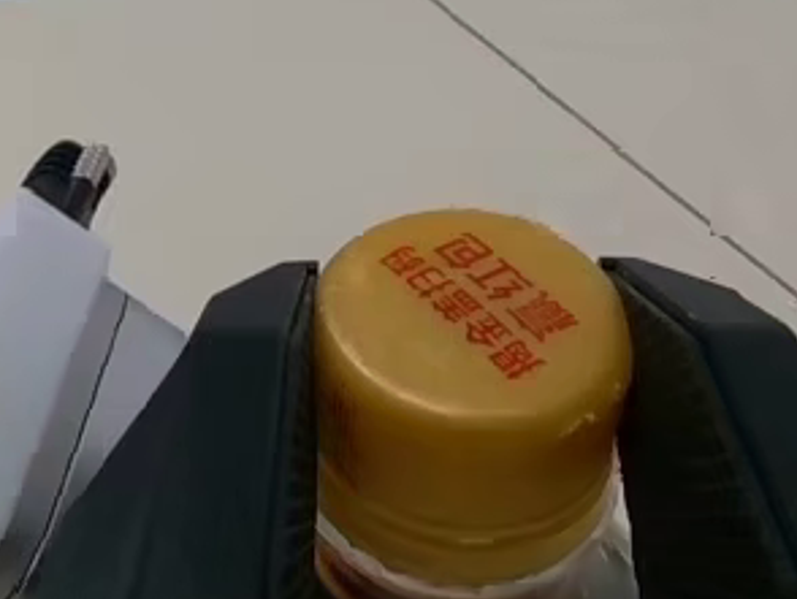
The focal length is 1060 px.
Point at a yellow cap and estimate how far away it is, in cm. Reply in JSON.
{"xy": [475, 361], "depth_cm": 8.3}
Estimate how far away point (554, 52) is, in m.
0.488
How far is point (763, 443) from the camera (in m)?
0.068
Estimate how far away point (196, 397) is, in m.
0.073
